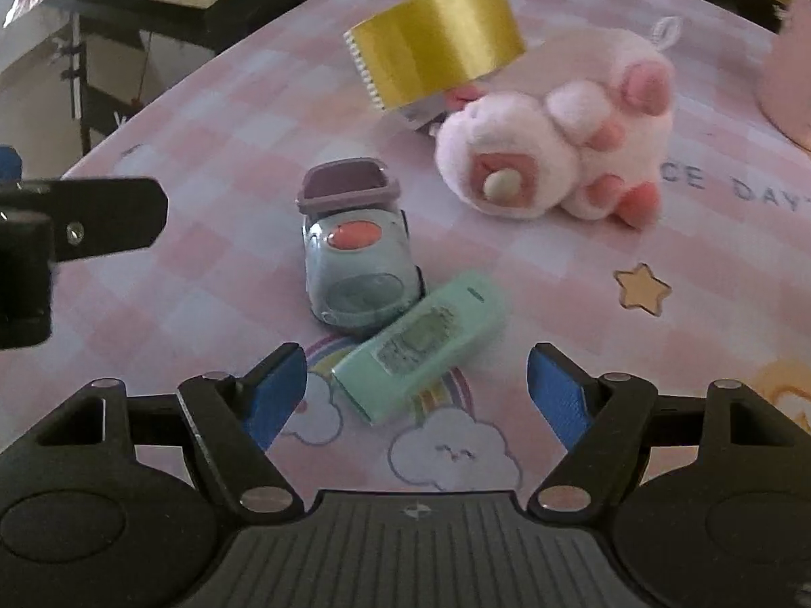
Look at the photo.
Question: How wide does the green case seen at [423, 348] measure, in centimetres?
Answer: 2.4 centimetres

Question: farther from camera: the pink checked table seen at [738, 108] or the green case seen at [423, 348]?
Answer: the pink checked table

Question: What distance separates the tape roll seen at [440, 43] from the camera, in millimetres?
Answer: 203 millimetres

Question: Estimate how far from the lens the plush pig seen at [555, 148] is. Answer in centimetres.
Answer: 18.6 centimetres

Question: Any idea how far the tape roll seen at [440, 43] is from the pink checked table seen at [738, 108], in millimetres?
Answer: 222 millimetres

